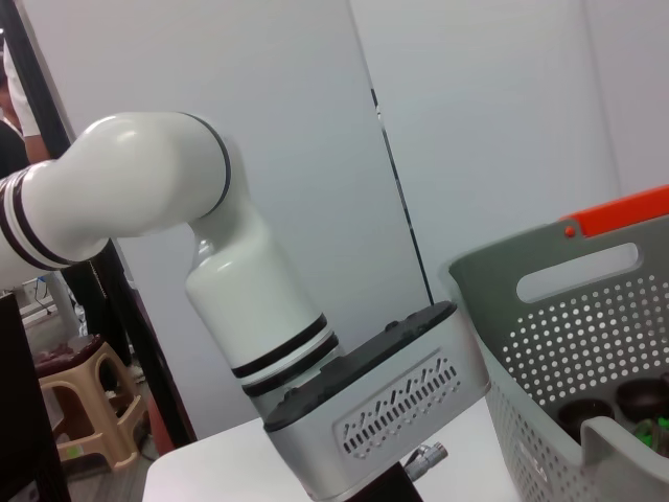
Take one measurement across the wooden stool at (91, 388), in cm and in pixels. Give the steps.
Real span: about 54.4 cm
Opposite edges: (78, 338), (113, 470)
Span in the image = sqrt((113 - 78)^2 + (470 - 338)^2) = 137 px
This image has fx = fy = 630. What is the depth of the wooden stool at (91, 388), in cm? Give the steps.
Depth = focal length * real span / span in the image = 630 * 54.4 / 137 = 250.2 cm
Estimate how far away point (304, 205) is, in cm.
88.0
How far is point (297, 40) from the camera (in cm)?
82.7
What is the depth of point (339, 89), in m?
0.843
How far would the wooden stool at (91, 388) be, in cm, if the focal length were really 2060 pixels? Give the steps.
Depth = focal length * real span / span in the image = 2060 * 54.4 / 137 = 818.0 cm
